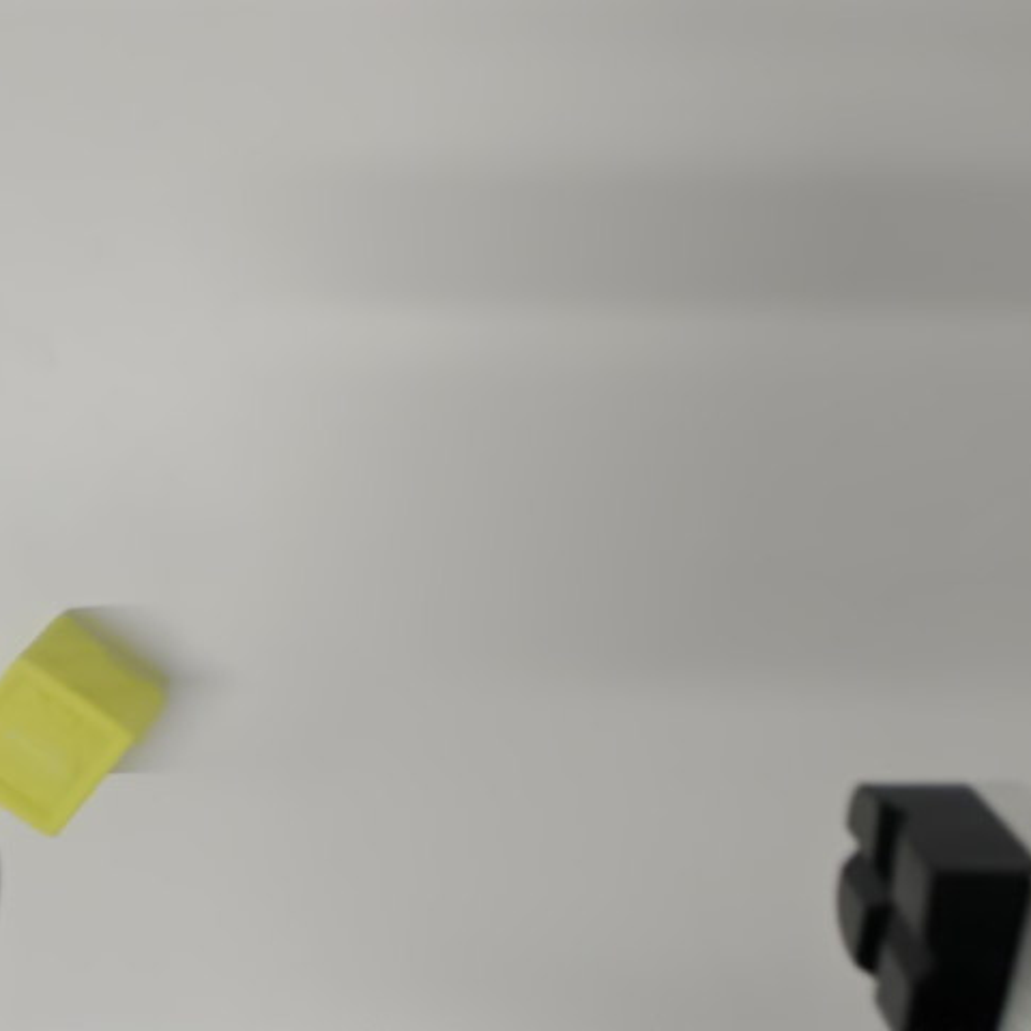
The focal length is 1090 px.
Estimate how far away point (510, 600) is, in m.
0.460
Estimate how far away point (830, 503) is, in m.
0.451
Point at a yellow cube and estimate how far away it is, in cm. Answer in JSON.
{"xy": [56, 720], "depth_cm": 41.6}
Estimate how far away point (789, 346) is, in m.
0.437
